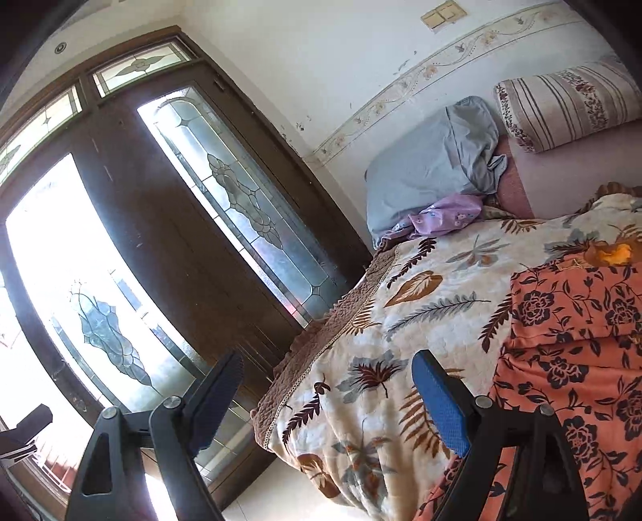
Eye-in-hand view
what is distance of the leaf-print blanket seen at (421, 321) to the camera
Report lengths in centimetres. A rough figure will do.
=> The depth is 50 cm.
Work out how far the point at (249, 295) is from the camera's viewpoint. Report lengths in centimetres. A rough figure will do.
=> Depth: 100 cm.
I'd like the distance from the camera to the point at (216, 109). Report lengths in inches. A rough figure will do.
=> Roughly 39 in from the viewpoint.
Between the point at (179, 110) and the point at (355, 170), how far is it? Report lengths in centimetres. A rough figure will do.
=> Just about 101 cm.
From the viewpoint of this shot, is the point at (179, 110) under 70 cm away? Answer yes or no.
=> no
